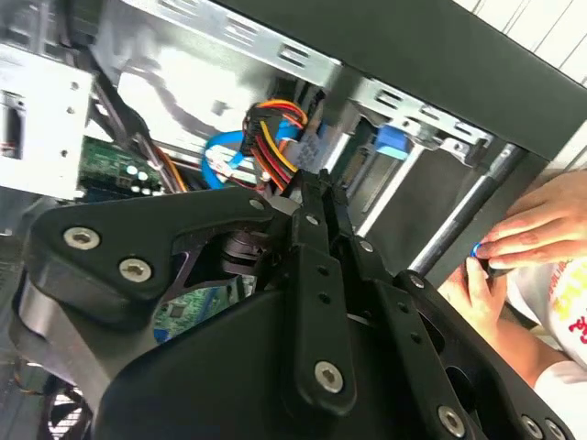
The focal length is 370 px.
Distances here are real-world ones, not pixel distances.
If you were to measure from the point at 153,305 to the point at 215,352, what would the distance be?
1.5 centimetres

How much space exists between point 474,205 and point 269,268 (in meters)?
0.15

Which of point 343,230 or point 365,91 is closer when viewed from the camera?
point 343,230

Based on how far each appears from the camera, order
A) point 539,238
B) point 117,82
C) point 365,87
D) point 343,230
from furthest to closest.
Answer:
point 539,238 → point 117,82 → point 365,87 → point 343,230

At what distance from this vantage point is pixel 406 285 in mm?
116

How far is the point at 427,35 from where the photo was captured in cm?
14.3

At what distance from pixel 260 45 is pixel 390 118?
75 millimetres

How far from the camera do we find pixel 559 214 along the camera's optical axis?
39.9 cm

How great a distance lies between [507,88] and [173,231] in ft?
0.53

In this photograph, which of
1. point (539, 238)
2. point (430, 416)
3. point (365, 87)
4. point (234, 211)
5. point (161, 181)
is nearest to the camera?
point (430, 416)

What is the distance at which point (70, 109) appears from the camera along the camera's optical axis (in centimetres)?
14.3

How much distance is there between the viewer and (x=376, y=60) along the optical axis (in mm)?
145

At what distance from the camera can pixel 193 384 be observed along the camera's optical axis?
0.192 feet

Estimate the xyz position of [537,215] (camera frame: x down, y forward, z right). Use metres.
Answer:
(-0.003, 0.402, 0.274)

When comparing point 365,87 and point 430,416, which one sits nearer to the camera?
point 430,416

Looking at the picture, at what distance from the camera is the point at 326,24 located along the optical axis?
0.440 feet

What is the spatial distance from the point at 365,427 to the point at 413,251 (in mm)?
184

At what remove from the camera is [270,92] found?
0.31m

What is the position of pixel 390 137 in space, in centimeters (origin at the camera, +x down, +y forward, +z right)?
(-4.1, 18.4, 5.0)

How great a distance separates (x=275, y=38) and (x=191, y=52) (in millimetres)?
179

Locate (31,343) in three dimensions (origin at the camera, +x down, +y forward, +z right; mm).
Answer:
(25, 73, -53)

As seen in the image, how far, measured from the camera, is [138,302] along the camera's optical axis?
65 mm

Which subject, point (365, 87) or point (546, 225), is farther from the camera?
point (546, 225)
